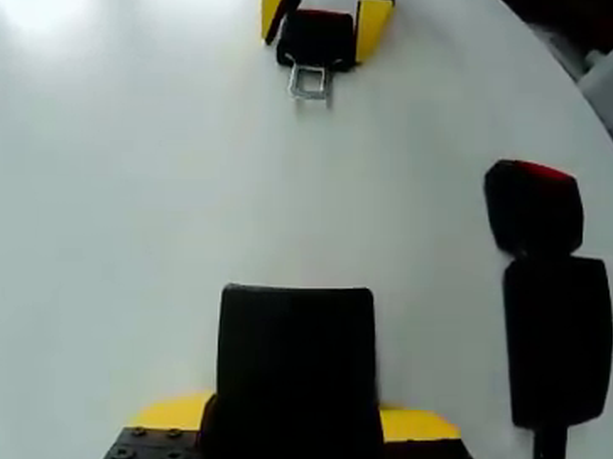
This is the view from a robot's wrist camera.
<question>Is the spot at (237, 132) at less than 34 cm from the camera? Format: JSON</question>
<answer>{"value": true}</answer>
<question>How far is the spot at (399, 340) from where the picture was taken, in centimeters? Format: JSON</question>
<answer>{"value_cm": 14}</answer>
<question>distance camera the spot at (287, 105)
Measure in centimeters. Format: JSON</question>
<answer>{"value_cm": 20}</answer>
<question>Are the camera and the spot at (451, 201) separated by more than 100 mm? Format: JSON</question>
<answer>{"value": true}</answer>
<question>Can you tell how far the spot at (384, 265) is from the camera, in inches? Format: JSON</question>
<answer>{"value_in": 6}</answer>
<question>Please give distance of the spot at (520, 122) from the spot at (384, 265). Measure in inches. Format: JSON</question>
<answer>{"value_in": 6}</answer>
